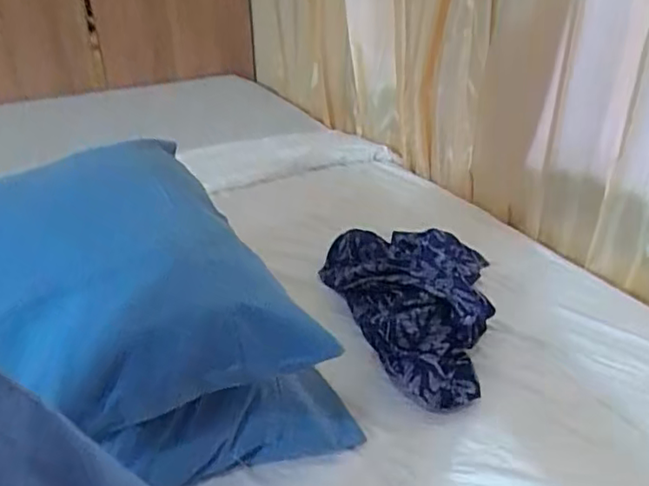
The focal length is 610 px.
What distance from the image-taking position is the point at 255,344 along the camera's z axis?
577 mm

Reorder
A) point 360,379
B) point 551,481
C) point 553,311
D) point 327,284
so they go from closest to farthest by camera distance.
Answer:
point 551,481
point 360,379
point 553,311
point 327,284

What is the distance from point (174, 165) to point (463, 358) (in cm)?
44.1

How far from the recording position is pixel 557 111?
993mm

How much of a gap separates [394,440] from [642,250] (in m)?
0.572

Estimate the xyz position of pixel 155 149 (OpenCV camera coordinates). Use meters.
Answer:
(-0.207, -0.115, 0.767)

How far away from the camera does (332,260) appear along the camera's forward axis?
101.5 centimetres

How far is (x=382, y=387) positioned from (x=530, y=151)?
1.890 feet

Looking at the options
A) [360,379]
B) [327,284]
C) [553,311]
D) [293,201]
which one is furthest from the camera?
[293,201]

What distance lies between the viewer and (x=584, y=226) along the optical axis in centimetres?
121.8

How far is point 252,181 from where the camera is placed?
136.7cm

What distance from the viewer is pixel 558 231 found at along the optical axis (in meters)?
1.256

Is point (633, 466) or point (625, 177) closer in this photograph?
point (633, 466)

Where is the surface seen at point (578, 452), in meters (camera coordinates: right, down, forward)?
(0.298, 0.247, 0.702)

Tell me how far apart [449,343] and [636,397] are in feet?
0.822

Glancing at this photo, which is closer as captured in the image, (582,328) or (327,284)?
(582,328)

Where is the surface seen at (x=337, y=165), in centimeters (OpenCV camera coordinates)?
(3.2, -18.6, 146.8)

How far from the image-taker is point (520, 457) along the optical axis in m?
0.696

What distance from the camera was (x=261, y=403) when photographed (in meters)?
0.694

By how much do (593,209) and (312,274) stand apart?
59.0cm

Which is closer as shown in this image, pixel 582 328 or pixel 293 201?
pixel 582 328

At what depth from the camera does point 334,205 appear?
4.045ft

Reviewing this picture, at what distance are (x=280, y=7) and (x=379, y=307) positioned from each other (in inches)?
44.89
